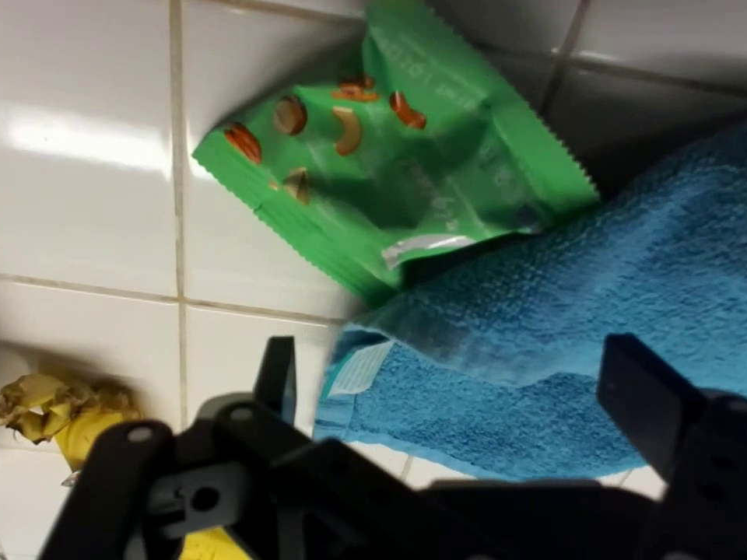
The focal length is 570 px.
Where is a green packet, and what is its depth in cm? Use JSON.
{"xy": [396, 162], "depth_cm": 16.3}
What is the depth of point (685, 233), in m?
0.165
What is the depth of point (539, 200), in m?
0.162
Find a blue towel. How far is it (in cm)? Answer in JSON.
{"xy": [693, 267], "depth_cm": 17.0}
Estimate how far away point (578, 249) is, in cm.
16.2
